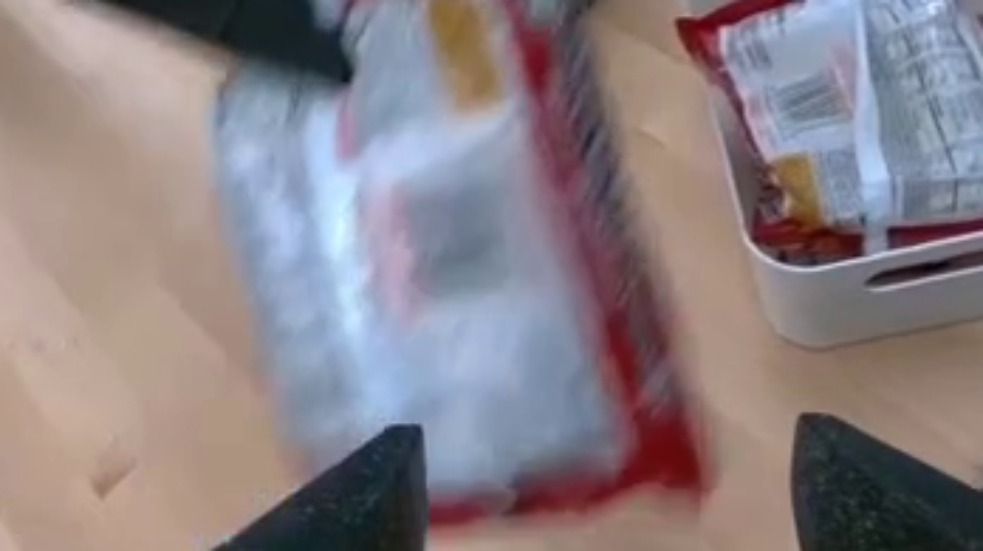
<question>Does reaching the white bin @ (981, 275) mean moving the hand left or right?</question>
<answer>right</answer>
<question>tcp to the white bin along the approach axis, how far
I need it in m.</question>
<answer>0.237 metres</answer>
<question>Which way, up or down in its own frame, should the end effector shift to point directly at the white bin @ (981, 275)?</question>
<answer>down</answer>
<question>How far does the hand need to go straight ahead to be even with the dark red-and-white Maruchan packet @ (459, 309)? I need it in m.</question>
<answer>0.105 metres</answer>
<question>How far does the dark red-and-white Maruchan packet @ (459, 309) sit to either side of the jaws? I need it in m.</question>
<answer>left 0.024 metres</answer>
